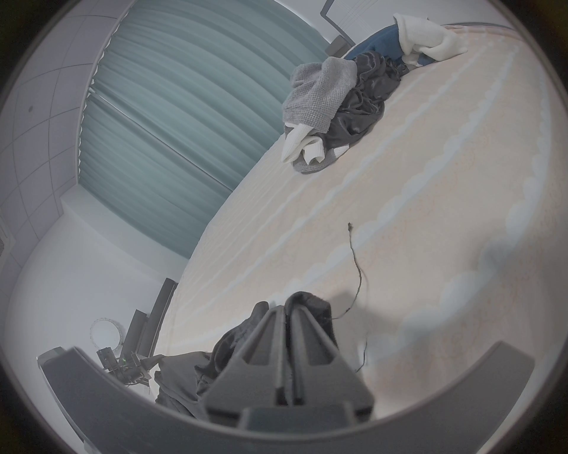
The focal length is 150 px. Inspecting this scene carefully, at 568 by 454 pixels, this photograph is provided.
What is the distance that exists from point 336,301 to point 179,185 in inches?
78.90

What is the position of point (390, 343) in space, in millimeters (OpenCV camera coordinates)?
(59, 64, 61)

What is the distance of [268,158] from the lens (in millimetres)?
797

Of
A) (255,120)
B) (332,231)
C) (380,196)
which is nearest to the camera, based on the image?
(380,196)

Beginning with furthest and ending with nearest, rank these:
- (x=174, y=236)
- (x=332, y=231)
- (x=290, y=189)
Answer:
(x=174, y=236) → (x=290, y=189) → (x=332, y=231)

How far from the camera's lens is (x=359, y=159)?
17.2 centimetres

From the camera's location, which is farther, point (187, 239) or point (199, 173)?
point (187, 239)

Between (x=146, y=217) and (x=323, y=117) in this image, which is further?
(x=146, y=217)

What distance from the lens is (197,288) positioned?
0.454 meters

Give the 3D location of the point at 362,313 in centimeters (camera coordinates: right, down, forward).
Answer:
(5.1, 5.6, 8.5)

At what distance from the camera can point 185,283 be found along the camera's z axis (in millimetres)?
750

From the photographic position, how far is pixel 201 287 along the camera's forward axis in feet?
1.364

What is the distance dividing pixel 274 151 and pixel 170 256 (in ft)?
7.972

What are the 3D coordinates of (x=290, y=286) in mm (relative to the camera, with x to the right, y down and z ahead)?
(6, 60, 150)

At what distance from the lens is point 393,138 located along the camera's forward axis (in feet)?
0.462

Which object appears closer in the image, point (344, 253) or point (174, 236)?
point (344, 253)

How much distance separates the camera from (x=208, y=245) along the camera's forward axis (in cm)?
71.5

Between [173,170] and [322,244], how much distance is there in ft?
6.358

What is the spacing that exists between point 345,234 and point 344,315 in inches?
2.70

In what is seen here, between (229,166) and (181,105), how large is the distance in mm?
810

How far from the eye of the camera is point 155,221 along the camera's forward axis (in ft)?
5.926

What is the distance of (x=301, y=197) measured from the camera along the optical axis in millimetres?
236

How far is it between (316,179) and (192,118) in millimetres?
1634
